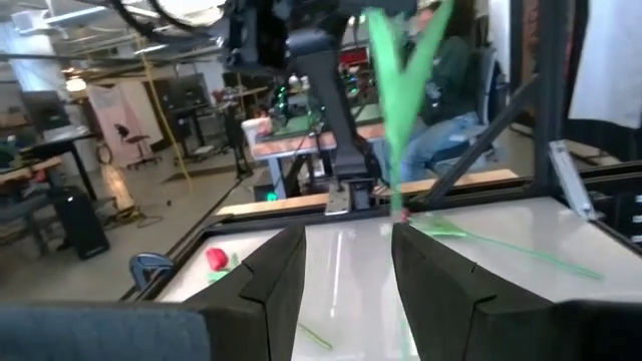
Operator: Distance of point 581,61 from the lens?
A: 2.4 meters B: 1.0 meters C: 1.6 meters
Robot: A
Operator: Relative to the camera, is point 111,260 farther off than point 556,146?
A: No B: Yes
Robot: B
Operator: Depth estimate for point 606,147, please.
A: 2.4 meters B: 5.3 meters C: 3.6 meters D: 8.0 meters
Robot: A
